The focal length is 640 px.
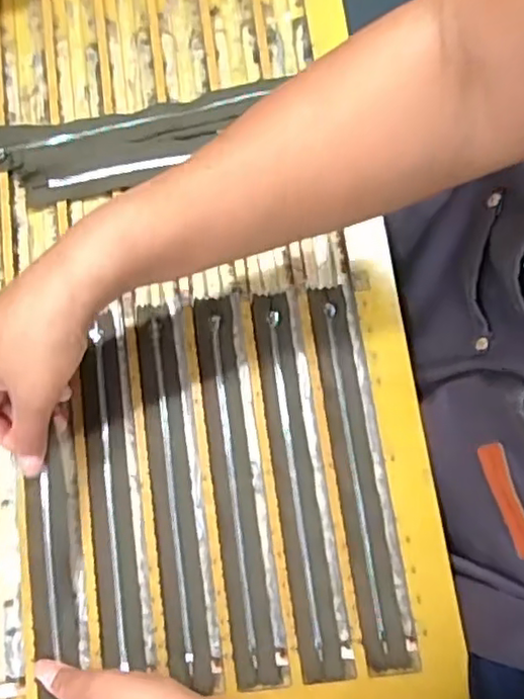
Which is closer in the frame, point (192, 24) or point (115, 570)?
point (115, 570)

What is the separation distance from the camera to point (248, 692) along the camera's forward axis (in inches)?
14.90

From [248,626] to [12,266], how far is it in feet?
0.97

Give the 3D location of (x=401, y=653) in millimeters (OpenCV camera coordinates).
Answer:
(86, 192, 400)

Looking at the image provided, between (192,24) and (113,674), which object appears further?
(192,24)

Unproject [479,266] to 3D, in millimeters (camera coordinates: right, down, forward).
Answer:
(139, -52, 449)

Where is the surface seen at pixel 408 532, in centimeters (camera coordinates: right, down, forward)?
(9.4, 12.1, 42.7)

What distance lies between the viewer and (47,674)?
0.36m

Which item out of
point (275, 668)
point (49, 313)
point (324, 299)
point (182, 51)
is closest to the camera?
point (49, 313)

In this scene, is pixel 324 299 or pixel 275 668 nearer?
pixel 275 668

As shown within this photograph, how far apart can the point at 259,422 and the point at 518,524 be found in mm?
166

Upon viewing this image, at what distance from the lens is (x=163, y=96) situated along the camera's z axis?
509mm

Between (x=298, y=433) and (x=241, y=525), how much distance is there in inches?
2.96

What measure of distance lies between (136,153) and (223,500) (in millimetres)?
259

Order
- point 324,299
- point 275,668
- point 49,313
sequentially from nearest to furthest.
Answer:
point 49,313, point 275,668, point 324,299

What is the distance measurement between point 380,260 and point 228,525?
218mm

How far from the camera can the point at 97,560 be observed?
39.7 centimetres

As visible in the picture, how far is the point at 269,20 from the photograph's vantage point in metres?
0.54

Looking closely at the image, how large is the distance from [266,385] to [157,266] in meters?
0.14

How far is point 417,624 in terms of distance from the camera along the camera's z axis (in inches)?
16.03

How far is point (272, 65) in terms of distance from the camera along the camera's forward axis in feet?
1.73

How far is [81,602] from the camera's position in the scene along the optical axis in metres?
0.39

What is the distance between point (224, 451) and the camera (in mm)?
428
